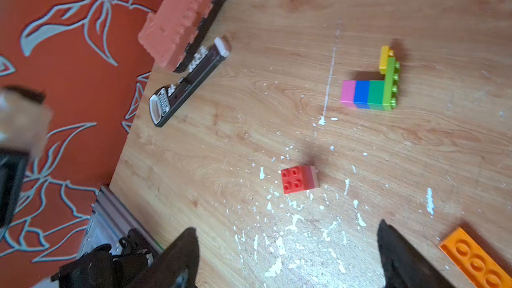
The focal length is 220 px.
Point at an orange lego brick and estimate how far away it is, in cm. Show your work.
Pixel: (481, 270)
Endpoints: (469, 278), (490, 258)
Span in the image = sqrt((490 - 469)^2 + (278 - 258)^2) = 29 px
True span ≈ 3.1 cm
Distance from the camera = focal length * true span / span in the image = 220 * 3.1 / 29 = 23.5 cm
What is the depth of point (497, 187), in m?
0.249
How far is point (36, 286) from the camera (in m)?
0.339
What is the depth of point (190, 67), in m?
0.553
